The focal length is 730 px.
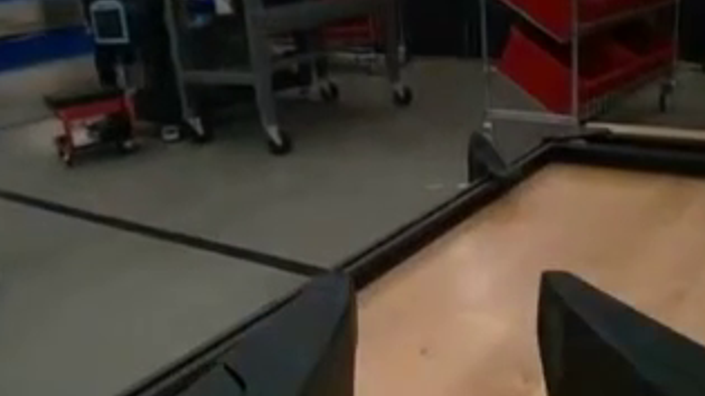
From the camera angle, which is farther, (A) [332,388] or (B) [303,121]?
(B) [303,121]

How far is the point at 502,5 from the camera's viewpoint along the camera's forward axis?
289.9 cm

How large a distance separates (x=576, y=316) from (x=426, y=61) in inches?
209.00

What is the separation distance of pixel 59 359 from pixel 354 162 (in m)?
1.67

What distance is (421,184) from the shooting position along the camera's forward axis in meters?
2.92

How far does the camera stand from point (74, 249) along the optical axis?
267.4 centimetres

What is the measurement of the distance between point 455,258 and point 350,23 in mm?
3570

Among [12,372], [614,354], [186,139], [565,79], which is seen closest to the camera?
[614,354]

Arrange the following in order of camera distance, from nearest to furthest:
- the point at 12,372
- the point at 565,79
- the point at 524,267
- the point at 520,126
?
1. the point at 524,267
2. the point at 12,372
3. the point at 565,79
4. the point at 520,126

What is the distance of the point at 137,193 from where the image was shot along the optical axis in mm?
3207

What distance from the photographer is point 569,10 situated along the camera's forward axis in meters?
2.65

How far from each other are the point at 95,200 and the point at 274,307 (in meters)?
2.85

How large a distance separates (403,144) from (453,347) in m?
3.06

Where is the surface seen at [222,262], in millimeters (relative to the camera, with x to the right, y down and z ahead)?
(-429, 215, 2448)

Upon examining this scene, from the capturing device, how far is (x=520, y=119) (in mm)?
3089

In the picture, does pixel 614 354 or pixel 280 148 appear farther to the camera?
pixel 280 148

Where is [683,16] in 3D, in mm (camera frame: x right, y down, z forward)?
(1701, -930, 3598)

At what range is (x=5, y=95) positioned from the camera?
184.36 inches

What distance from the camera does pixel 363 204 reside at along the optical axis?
9.102ft

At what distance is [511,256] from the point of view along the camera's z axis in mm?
591

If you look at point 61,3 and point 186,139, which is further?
point 61,3

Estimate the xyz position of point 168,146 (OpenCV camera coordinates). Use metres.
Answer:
(-0.968, -0.275, 3.897)

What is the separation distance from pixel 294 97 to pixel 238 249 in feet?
7.67
